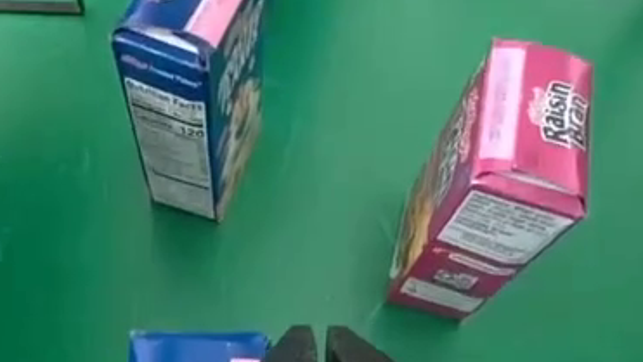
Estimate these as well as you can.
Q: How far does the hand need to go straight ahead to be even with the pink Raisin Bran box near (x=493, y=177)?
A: Around 3.5 in forward.
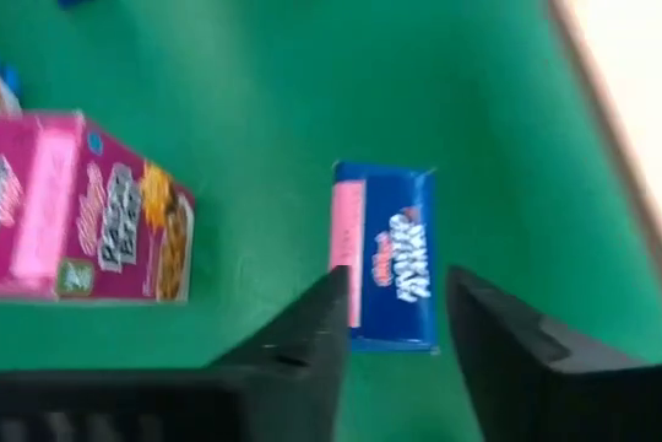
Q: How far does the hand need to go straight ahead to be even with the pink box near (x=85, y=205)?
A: Around 2.2 in forward.
